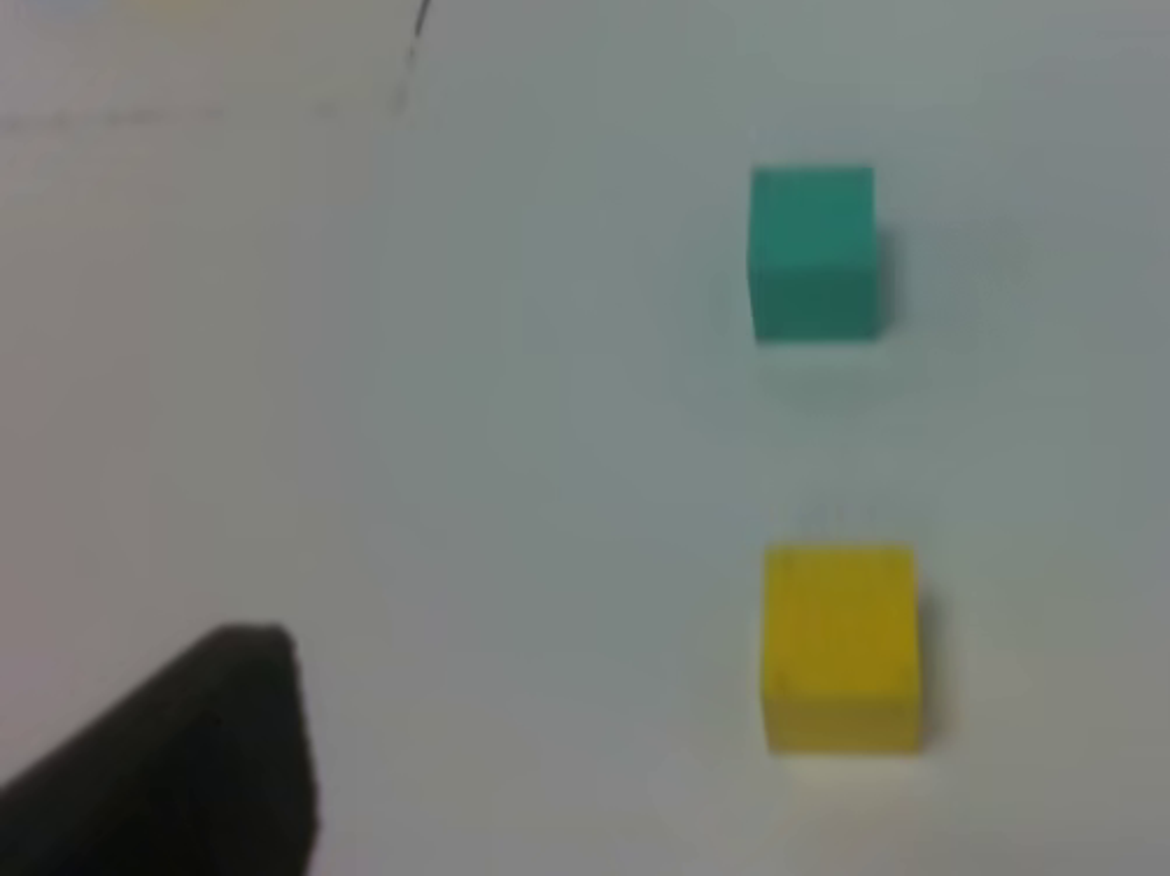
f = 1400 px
Does the yellow cube at <842, 660> have a width larger than 0.02 metres? Format: JSON Answer: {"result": true}
What's the distance from my viewpoint to the yellow cube at <842, 660> in m? Format: JSON Answer: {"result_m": 0.342}
